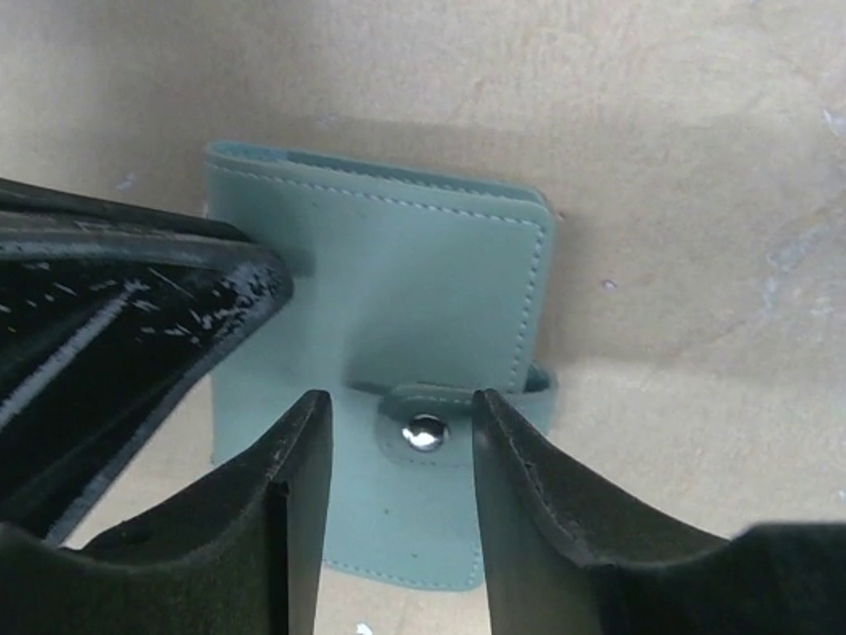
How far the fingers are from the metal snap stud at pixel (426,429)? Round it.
roughly 1 centimetre
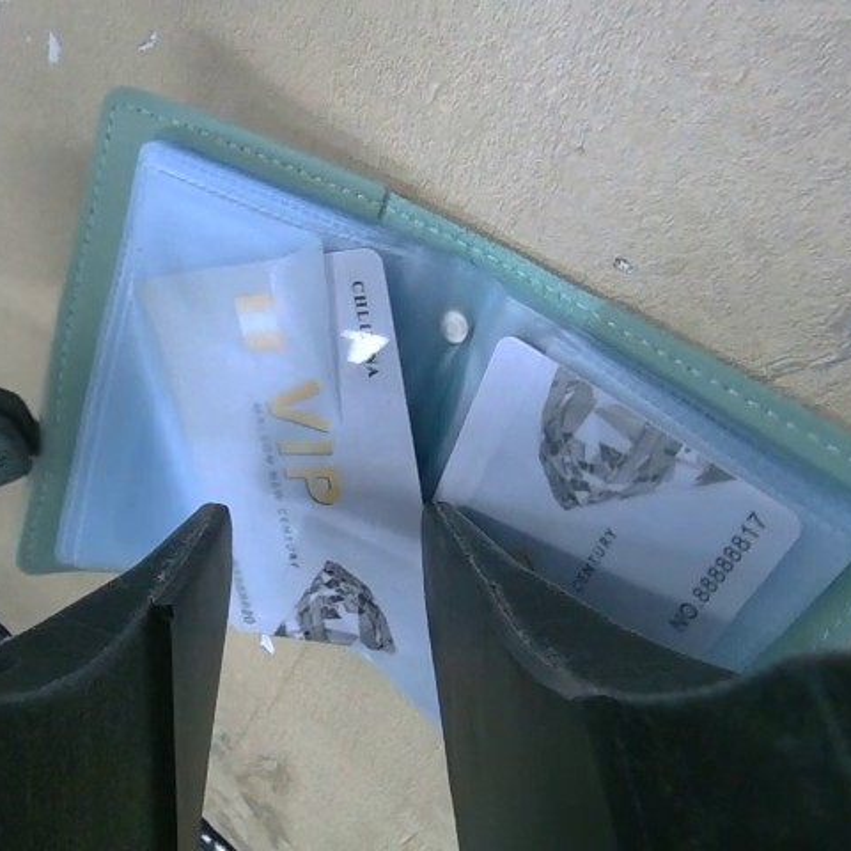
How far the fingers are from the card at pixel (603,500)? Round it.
roughly 5 centimetres
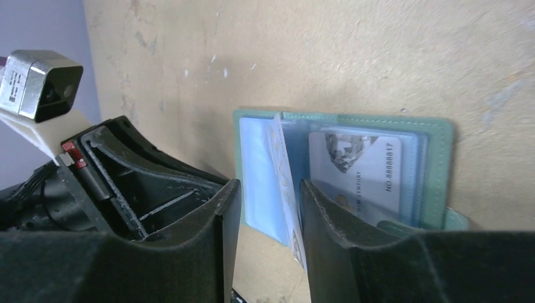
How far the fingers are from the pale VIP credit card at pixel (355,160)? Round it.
roughly 5 centimetres
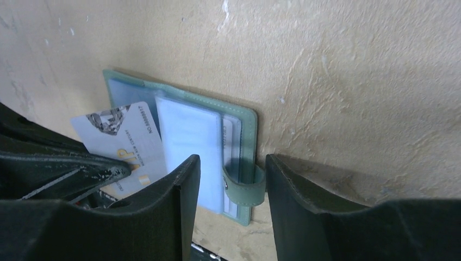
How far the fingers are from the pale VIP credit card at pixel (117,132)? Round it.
roughly 9 centimetres
